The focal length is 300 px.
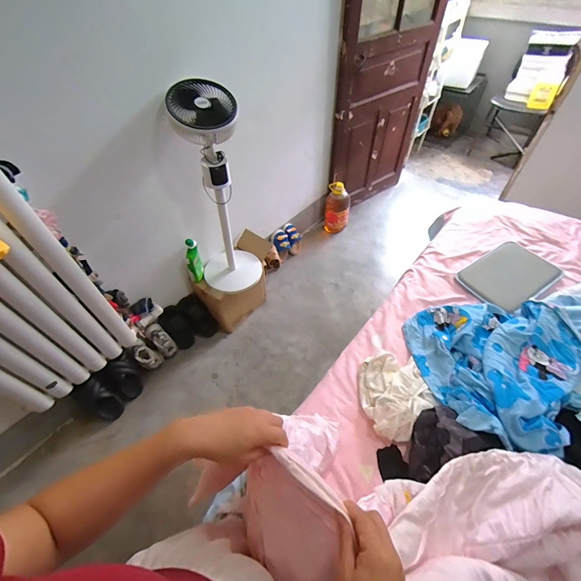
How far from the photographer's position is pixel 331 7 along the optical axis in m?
1.497

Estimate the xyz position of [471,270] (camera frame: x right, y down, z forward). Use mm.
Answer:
(721, -80, 1199)

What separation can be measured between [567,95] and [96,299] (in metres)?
2.627

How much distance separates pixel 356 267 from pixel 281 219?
58.4 centimetres

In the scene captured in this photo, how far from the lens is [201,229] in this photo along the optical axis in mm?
1356

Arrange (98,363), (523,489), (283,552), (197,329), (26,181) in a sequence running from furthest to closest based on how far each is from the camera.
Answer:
(197,329) → (98,363) → (26,181) → (523,489) → (283,552)

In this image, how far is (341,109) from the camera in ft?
5.895

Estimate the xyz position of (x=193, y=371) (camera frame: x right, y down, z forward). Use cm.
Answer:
(-50.6, 42.1, 156.2)

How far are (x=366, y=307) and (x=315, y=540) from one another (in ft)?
4.815

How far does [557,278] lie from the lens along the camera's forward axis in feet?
3.857

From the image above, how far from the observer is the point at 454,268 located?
1218 mm

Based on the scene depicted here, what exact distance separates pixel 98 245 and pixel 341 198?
1510 mm

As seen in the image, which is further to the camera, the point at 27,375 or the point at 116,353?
the point at 116,353

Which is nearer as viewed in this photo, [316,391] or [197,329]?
[316,391]

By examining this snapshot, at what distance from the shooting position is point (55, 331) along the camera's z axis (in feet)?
3.383

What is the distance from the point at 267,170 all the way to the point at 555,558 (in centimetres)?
176.6

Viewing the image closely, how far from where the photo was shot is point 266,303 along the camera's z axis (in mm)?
1832

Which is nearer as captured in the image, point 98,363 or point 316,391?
point 316,391

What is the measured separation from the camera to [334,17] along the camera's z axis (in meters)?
1.523

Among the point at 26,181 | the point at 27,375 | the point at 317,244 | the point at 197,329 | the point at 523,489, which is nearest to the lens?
the point at 523,489

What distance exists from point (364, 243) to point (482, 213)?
2.672 feet

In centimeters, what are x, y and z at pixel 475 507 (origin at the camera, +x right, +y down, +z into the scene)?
(37.3, 44.0, 60.8)

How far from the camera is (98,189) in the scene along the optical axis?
0.943 m
